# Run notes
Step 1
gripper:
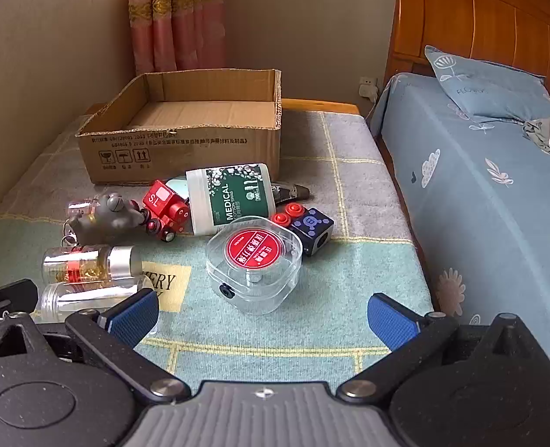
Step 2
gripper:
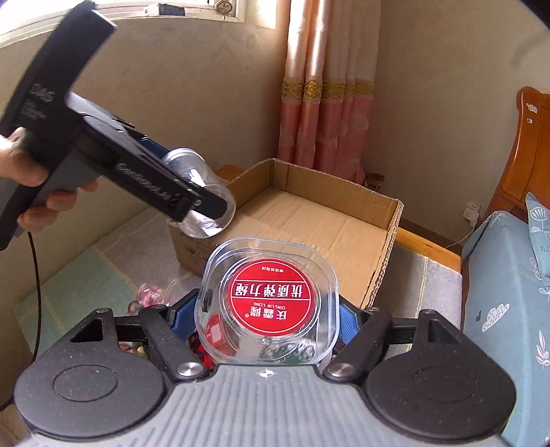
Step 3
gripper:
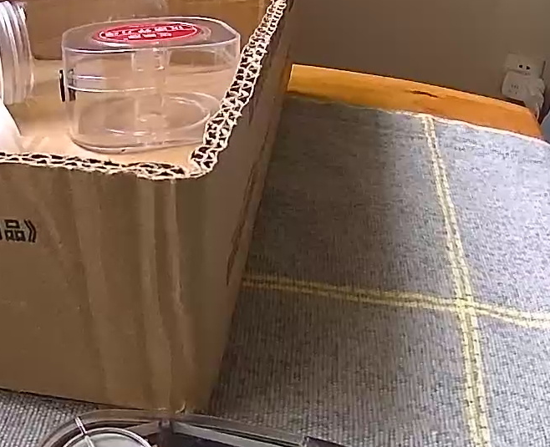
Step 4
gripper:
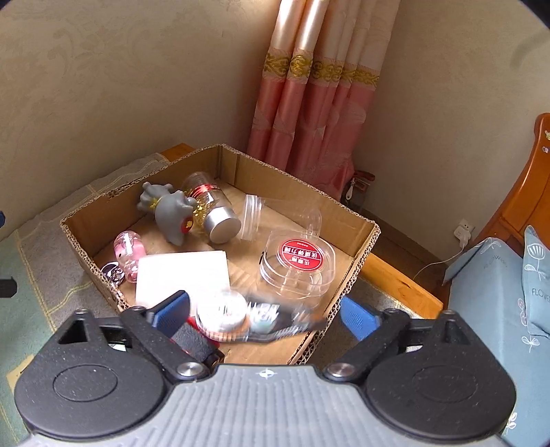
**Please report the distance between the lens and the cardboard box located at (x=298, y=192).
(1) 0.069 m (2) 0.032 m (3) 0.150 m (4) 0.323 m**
(4)

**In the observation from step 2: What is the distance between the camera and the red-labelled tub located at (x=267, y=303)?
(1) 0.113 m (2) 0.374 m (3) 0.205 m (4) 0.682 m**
(1)

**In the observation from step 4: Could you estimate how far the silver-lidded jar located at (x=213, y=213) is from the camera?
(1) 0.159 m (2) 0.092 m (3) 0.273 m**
(3)

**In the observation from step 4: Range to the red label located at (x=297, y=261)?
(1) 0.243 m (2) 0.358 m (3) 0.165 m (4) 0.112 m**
(1)

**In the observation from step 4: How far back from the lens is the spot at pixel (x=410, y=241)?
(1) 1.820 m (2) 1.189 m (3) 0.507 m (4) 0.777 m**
(2)

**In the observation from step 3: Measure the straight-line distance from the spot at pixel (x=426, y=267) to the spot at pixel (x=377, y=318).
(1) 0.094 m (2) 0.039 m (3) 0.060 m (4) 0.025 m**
(2)

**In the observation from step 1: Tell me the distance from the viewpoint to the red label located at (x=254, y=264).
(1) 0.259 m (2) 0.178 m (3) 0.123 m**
(1)

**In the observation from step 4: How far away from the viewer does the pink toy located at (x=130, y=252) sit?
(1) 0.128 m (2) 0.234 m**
(2)

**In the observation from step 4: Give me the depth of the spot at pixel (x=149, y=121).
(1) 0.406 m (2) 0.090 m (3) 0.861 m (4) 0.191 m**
(1)

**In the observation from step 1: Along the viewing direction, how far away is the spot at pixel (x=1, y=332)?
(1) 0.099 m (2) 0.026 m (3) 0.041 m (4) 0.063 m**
(4)

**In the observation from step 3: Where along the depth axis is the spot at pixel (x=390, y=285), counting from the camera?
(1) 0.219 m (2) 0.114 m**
(1)

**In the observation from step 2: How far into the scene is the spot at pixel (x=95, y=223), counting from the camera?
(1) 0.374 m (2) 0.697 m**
(1)

